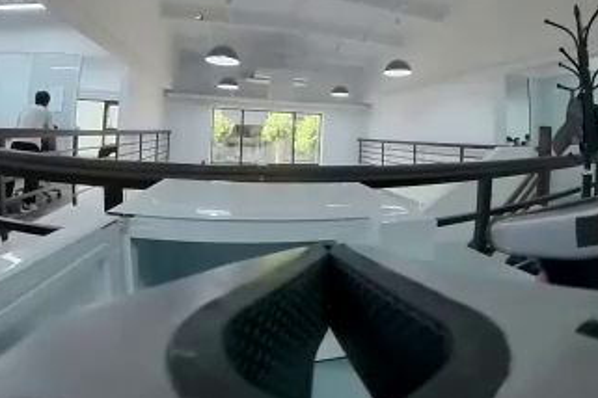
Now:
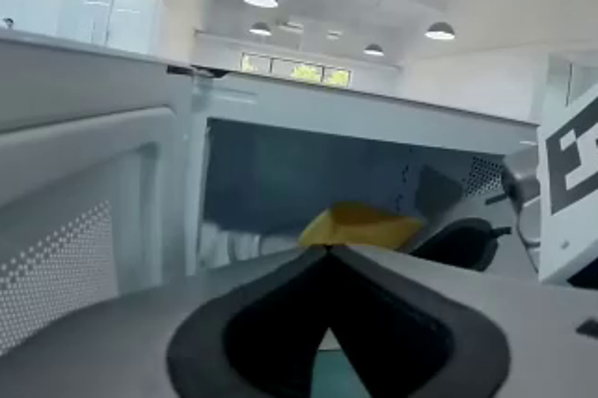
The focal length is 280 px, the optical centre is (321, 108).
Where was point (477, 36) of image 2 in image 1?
[433, 68]
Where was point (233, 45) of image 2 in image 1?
[203, 101]
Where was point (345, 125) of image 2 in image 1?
[199, 235]
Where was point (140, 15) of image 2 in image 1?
[108, 79]
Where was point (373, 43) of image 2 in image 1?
[338, 85]
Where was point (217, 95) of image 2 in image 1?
[131, 225]
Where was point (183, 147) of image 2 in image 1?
[117, 254]
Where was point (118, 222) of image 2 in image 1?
[89, 291]
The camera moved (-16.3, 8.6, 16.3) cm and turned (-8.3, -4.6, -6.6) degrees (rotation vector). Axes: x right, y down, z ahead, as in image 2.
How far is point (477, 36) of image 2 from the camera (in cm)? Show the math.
Match in image 1: (433, 68)
Lens distortion: too large to triangulate
Depth by eye ≈ 484.9 cm
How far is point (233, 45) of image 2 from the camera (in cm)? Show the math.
Match in image 1: (203, 101)
Lens distortion: small
With the camera's turn undone = (203, 101) rotated by (8.3, 4.6, 6.6) degrees = (231, 49)
Disparity in y = 49 - 45 = 4 px, too small to triangulate
Depth by eye ≈ 656.8 cm
